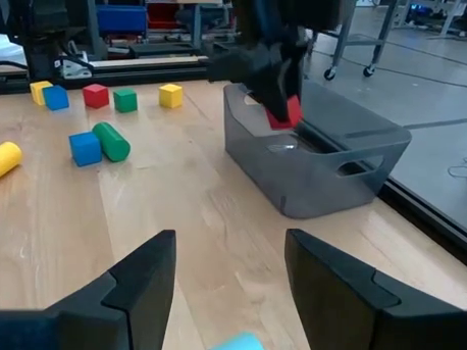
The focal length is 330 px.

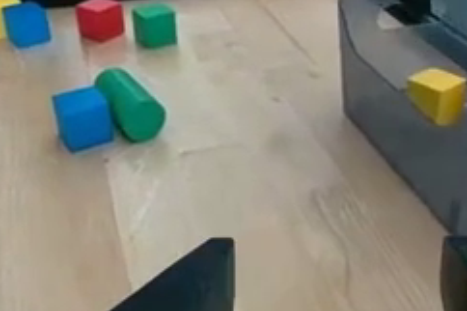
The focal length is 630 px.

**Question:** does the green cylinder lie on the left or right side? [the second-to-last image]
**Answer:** left

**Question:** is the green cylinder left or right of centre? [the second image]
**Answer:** left

